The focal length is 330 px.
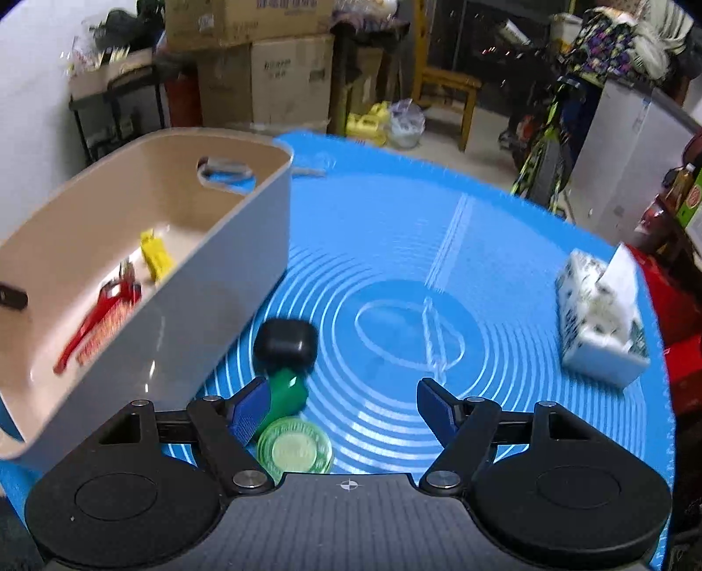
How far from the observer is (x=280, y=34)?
66.1 cm

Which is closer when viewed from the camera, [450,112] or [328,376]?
[328,376]

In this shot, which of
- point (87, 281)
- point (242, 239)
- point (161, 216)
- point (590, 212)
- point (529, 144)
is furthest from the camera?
point (590, 212)

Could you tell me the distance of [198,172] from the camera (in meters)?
0.297

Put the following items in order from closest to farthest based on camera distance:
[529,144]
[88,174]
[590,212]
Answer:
1. [88,174]
2. [529,144]
3. [590,212]

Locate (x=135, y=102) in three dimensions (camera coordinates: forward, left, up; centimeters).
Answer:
(77.6, 73.1, 70.4)

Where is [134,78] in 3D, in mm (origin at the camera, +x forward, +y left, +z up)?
(591, 601, 642)

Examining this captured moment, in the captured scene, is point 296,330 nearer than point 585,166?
Yes

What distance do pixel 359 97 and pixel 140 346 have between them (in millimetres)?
1509

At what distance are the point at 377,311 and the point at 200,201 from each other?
0.221 meters

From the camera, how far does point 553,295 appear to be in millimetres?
324

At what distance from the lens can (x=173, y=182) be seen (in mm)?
307

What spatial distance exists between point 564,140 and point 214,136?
3.518 ft

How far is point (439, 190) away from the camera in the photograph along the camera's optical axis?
0.440m

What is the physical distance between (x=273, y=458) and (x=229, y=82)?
94.9 centimetres

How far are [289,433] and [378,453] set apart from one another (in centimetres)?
6.5

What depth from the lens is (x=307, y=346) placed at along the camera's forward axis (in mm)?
234

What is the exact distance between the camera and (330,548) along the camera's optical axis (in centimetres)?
4.1

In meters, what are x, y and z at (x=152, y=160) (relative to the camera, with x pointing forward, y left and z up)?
(0.279, 0.211, 0.160)

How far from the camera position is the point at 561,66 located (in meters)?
0.841

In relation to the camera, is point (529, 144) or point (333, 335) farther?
point (529, 144)

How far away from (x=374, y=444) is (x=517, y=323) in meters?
0.185

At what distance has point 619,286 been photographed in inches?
8.35
